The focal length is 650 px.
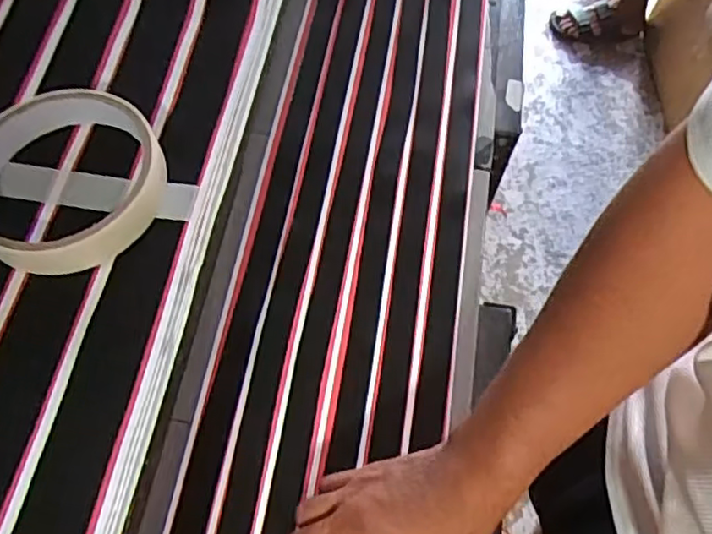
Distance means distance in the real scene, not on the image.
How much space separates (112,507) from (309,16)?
66.1 centimetres

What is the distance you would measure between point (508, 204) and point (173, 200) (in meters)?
1.383

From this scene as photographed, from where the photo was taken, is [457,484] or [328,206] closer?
[457,484]

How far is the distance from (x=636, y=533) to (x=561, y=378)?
0.151m

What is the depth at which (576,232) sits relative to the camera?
1.551 meters

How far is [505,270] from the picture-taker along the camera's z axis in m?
1.508

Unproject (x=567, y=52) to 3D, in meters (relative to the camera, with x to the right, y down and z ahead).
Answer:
(0.580, -0.588, 1.799)

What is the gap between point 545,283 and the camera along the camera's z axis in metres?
1.490

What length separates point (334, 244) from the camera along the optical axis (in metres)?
0.676

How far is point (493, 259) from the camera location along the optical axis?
152.4cm

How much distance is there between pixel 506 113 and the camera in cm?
72.5

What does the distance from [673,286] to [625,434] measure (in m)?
0.177

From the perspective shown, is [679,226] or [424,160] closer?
[679,226]

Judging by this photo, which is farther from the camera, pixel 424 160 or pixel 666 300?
pixel 424 160

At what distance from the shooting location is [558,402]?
39.6 centimetres

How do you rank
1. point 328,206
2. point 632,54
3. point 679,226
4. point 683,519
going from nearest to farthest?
point 679,226 < point 683,519 < point 328,206 < point 632,54

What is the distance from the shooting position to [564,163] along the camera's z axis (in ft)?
5.394

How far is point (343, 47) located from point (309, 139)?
12.8cm

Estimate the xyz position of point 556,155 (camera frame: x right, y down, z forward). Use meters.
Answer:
(0.504, -0.280, 1.654)

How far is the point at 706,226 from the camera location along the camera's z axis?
0.330 m

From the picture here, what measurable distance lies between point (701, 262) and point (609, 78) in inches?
62.82

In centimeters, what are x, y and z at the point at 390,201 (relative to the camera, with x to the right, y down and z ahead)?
(3.6, -7.0, 69.5)

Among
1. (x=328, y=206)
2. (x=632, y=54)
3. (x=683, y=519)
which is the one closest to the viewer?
(x=683, y=519)
